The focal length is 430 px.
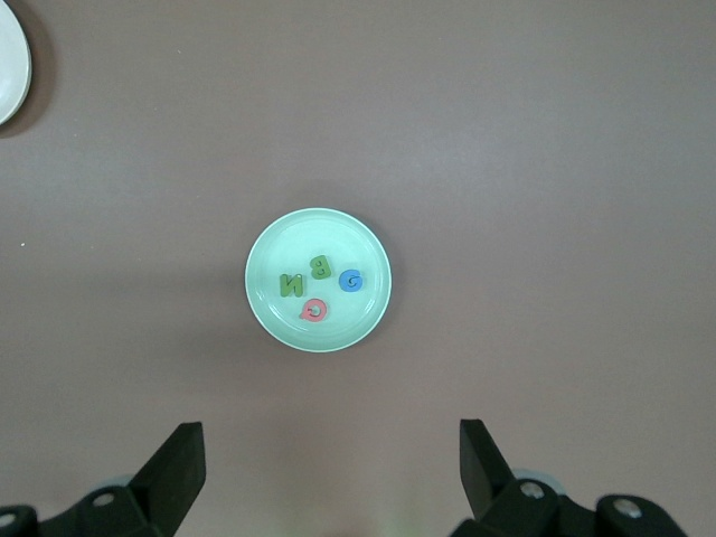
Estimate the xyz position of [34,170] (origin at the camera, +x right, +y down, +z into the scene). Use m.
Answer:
(-0.457, -0.140, 0.601)

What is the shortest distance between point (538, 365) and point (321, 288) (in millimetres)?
329

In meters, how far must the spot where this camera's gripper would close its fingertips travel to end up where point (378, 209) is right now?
0.455

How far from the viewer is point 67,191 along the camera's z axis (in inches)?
23.75

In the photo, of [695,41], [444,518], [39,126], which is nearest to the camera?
[695,41]

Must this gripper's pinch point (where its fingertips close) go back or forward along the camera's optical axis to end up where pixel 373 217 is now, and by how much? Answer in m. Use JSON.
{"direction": "forward", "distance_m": 0.433}

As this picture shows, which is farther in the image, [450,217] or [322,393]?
[322,393]

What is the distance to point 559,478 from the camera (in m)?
0.641

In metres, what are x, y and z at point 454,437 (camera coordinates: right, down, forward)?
(0.139, 0.248, 0.637)

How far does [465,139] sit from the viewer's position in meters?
0.578

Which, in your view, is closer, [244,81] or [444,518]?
[244,81]

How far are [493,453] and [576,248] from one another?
544mm

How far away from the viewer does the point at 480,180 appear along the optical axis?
585mm

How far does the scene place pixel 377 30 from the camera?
562 millimetres

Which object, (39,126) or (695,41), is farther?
(39,126)

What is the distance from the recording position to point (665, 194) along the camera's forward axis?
580mm

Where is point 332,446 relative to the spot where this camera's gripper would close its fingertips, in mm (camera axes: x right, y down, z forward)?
(-31, 204, 481)

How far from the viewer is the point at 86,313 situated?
0.627 metres

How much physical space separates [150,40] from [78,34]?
9.7 centimetres

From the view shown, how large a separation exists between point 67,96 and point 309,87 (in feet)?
1.089

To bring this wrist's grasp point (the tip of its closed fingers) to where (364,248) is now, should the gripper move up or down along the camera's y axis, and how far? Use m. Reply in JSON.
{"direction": "up", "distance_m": 0.089}

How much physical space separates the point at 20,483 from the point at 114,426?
184 mm

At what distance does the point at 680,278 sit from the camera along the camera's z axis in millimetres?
595

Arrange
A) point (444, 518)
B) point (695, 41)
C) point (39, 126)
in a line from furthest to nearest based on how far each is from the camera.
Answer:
point (444, 518)
point (39, 126)
point (695, 41)

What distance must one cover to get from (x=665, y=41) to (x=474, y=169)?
28.8cm

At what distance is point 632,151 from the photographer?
1.882ft

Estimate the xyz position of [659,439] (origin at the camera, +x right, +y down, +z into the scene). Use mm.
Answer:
(438, 248, 628)
